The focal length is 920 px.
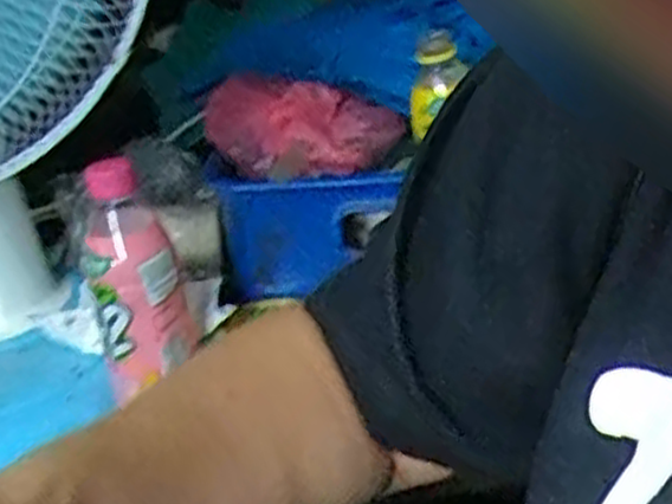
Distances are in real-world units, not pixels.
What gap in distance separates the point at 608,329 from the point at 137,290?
0.42m

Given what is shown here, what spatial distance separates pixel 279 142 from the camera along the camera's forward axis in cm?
71.4

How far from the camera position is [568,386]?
0.24 m

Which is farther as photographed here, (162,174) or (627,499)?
(162,174)

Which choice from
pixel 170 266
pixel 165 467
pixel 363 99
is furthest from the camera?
pixel 363 99

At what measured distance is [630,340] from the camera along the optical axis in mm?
222

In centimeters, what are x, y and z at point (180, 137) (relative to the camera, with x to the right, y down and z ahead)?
(-15.9, -11.7, 94.2)

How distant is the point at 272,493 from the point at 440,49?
439 millimetres

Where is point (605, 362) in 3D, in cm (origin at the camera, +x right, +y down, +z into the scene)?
(6.7, 2.8, 22.8)

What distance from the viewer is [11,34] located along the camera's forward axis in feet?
1.79

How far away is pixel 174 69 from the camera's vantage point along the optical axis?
978 millimetres

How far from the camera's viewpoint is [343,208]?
2.304 feet

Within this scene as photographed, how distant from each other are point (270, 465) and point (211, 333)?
0.35m

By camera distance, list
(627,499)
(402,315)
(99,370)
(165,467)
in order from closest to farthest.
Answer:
(627,499), (165,467), (402,315), (99,370)

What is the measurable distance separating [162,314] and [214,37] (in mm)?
555

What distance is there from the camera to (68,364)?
677mm

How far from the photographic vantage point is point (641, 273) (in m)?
0.22

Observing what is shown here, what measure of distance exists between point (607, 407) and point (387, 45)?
631 millimetres

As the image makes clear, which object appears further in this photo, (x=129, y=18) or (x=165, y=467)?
(x=129, y=18)

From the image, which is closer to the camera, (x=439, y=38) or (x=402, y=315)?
(x=402, y=315)

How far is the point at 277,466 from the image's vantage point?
323 millimetres

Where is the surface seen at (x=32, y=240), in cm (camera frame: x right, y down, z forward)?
(-26.4, -1.0, 80.5)

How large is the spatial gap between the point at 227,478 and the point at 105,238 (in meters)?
0.30
